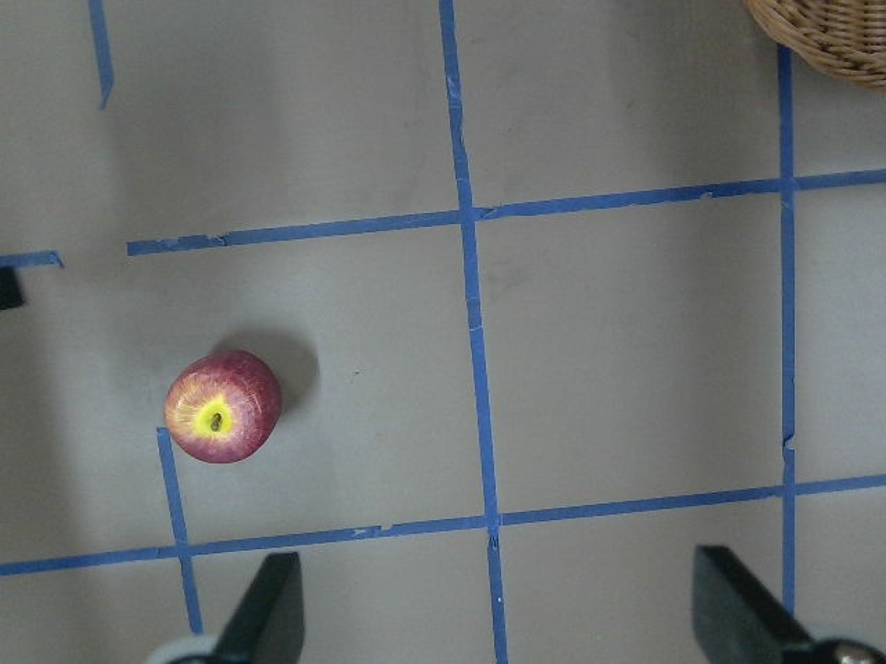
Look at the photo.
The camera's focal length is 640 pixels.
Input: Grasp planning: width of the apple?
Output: 77 mm.
